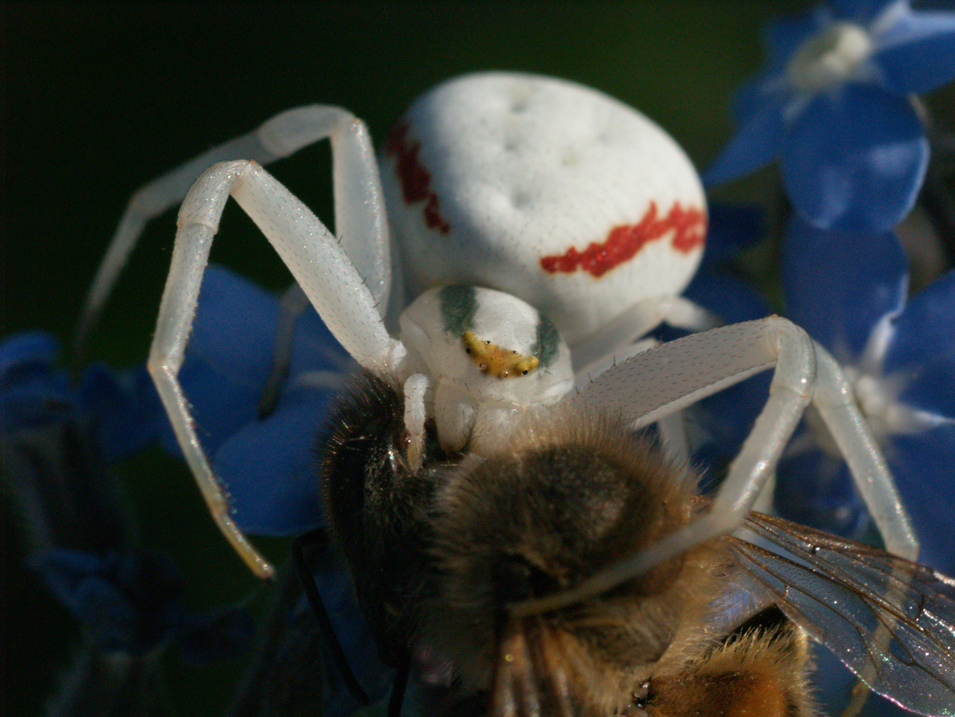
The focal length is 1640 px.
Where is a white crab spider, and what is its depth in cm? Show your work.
Pixel: (505, 234)
Opposite edges: (155, 182), (848, 388)
Size in pixels = √((848 − 155)² + (388 − 182)²) = 723 px
Real size ≈ 1.5 cm
Distance from the camera = focal length × real size / size in pixels = 1640 × 1.5 / 723 = 3.4 cm
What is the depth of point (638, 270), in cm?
3.4
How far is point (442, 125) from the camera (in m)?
0.034
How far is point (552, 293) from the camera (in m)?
0.033
